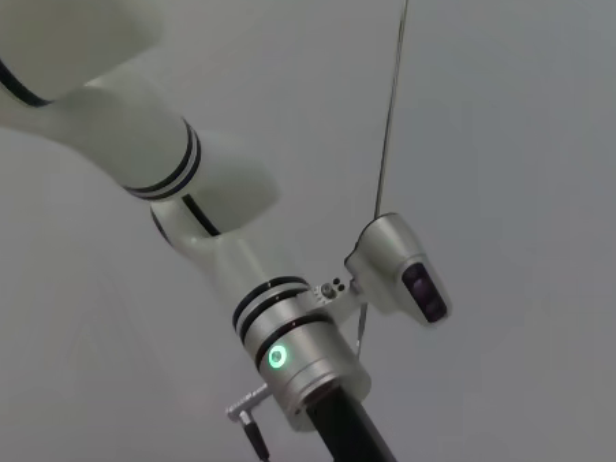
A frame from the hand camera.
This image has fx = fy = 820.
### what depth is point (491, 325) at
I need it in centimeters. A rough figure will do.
76 centimeters

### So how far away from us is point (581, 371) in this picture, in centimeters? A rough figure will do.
76 centimeters

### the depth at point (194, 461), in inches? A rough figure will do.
30 inches

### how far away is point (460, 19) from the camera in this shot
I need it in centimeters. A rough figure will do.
74 centimeters

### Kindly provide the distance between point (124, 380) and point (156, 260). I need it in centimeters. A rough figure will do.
11 centimeters

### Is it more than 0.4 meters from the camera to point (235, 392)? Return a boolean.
True

